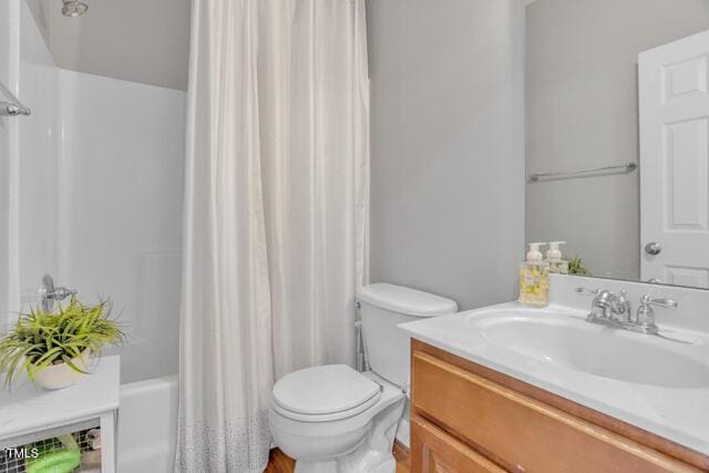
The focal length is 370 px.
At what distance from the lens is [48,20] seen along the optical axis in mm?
1670

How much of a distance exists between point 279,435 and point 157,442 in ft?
1.79

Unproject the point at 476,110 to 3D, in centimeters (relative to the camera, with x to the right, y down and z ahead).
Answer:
(45, -46, 135)

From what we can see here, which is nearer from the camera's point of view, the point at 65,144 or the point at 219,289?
the point at 219,289

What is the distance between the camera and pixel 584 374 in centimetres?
67

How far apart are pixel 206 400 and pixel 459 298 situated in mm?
1064

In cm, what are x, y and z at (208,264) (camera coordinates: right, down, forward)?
(-56, 11, 141)

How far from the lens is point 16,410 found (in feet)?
2.57

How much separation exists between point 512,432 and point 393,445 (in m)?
1.04

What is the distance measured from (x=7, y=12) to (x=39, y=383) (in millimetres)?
993

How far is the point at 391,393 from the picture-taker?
1407 mm

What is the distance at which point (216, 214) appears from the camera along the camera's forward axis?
1419 millimetres

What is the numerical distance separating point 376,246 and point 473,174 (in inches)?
26.0

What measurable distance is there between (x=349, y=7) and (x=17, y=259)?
1670mm

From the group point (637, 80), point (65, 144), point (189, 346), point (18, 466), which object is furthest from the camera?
point (65, 144)

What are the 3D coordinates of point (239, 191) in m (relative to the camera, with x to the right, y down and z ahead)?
(-0.47, -0.19, 1.49)

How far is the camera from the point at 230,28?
1.46 metres

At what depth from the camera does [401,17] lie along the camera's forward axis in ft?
5.54

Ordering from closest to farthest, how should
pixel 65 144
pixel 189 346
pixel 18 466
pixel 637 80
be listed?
pixel 18 466 → pixel 637 80 → pixel 189 346 → pixel 65 144

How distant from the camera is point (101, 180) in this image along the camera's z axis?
1.80m

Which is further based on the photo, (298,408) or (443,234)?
(443,234)

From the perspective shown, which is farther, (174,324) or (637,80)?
(174,324)

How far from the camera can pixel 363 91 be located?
1839 millimetres
